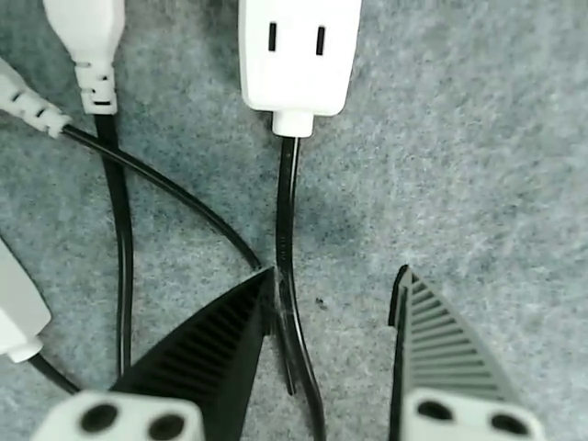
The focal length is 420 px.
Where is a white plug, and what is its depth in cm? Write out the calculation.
Location: (297, 43)
Endpoints: (241, 68), (351, 68)
Apparent size = 351 − 241 = 110 px
True size ≈ 2.9 cm
Distance from the camera = focal length × true size ÷ apparent size = 420 × 2.9 ÷ 110 = 11.1 cm
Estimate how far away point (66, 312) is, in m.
0.161
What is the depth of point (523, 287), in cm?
13.9
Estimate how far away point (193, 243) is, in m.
0.147
